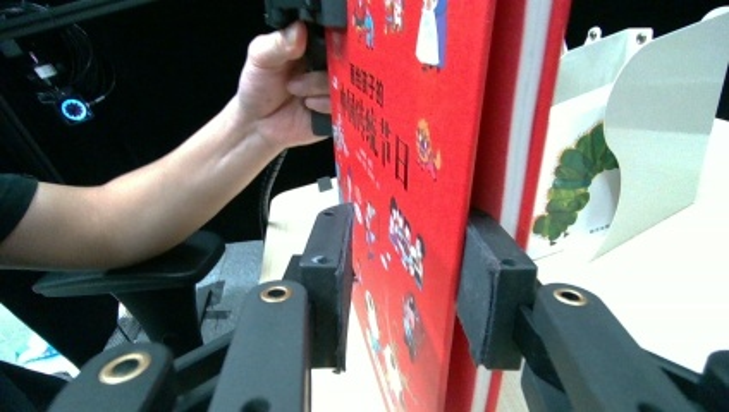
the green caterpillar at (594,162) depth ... 29.9cm.
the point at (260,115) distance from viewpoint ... 31.8cm.
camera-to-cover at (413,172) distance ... 10.5cm.
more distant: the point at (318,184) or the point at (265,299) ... The point at (318,184).
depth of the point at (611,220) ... 32.9cm.
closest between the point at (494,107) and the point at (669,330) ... The point at (494,107).
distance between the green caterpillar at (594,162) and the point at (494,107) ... 27.5cm.
